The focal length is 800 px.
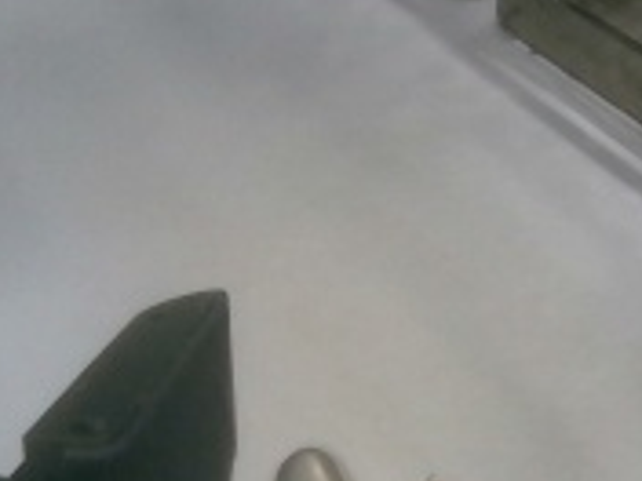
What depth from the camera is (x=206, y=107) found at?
314mm

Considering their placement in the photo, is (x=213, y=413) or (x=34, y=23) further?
(x=34, y=23)

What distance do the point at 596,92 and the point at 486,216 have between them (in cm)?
6.9

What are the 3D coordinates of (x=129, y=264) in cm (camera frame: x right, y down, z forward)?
(-6.3, 0.8, 27.2)

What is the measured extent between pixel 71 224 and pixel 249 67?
0.308 feet

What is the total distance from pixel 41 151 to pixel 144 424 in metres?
0.26

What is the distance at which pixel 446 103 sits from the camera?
11.65 inches

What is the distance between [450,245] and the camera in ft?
0.84

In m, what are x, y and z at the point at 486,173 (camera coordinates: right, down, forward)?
(0.058, -0.023, 0.272)

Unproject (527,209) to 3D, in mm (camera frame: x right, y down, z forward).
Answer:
(69, -10, 260)

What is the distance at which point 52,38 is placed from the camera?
1.160 ft

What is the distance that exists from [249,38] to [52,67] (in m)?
0.08

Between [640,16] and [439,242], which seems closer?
[439,242]

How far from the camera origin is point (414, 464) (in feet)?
0.70

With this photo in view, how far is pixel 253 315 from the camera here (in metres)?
0.25

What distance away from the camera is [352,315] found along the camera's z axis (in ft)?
0.81

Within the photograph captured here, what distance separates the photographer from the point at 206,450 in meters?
0.09

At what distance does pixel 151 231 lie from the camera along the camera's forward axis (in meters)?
0.28

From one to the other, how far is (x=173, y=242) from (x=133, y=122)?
0.212 ft

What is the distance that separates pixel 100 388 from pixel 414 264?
183mm

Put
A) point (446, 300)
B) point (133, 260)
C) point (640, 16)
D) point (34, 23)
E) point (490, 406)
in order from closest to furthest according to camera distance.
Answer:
point (490, 406) < point (446, 300) < point (133, 260) < point (640, 16) < point (34, 23)

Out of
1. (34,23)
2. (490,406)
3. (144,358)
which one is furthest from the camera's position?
(34,23)

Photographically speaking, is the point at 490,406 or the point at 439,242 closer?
the point at 490,406
